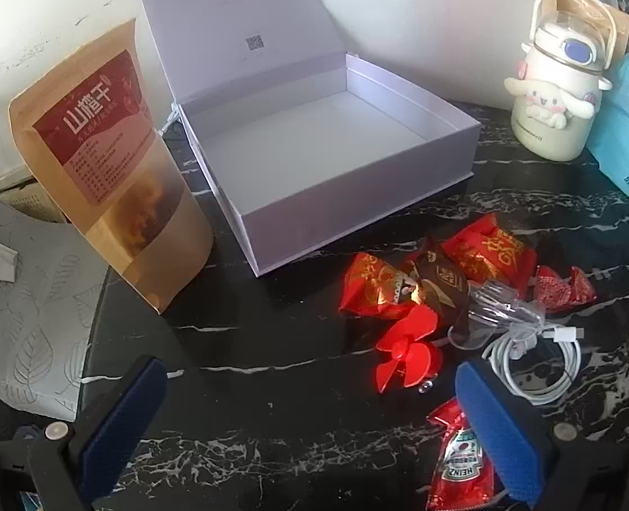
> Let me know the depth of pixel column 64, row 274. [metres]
Pixel column 64, row 274 sits 0.633 m from the camera.
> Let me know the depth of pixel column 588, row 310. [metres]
Pixel column 588, row 310 sits 0.201 m from the camera.
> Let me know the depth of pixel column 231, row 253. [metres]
Pixel column 231, row 253 sits 0.268 m from the camera.
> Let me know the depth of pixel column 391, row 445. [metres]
Pixel column 391, row 445 sits 0.169 m from the camera.
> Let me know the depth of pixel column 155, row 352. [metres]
Pixel column 155, row 352 sits 0.217 m from the camera.
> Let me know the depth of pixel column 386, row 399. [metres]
Pixel column 386, row 399 sits 0.187 m from the camera.
